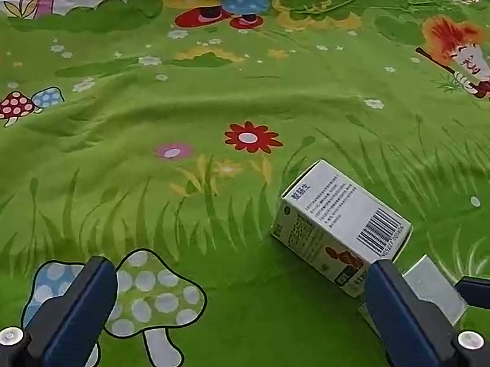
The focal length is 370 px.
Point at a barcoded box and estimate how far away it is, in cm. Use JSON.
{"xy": [333, 223], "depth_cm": 18.5}
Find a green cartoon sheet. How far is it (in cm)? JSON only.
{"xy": [70, 77], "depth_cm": 29.8}
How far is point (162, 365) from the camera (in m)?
0.163
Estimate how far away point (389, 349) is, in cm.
9.0
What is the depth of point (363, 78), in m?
0.344
